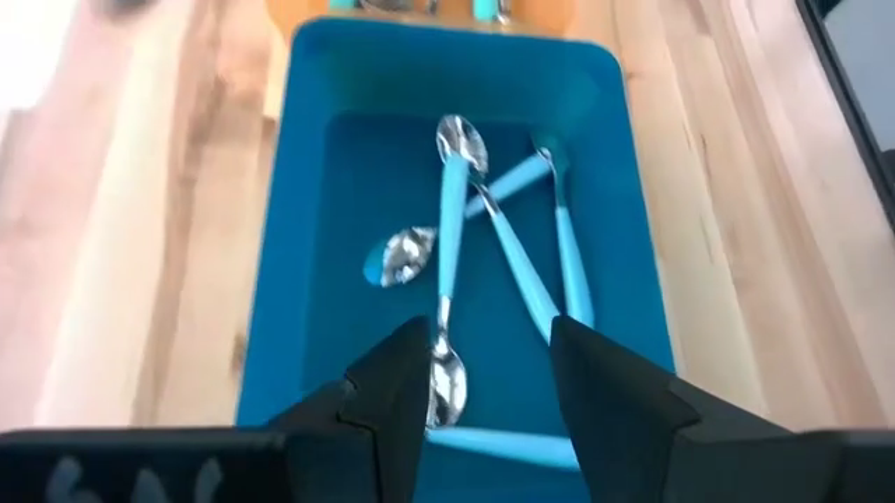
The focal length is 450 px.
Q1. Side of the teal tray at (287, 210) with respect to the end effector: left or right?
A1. left

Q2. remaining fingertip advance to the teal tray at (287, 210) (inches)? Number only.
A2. 4.9

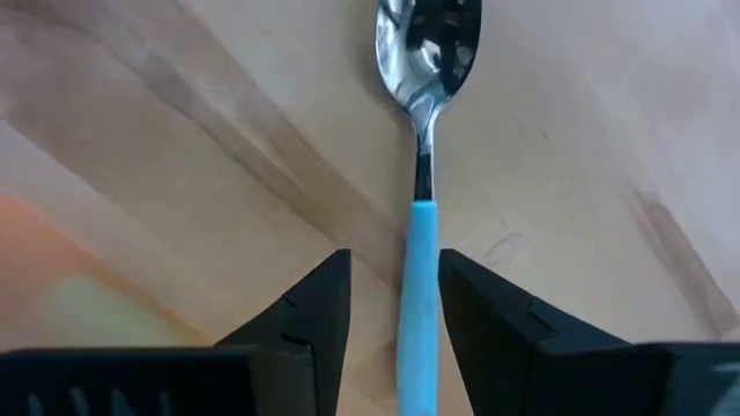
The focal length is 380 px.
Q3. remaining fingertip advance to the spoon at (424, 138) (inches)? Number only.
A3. 0.9

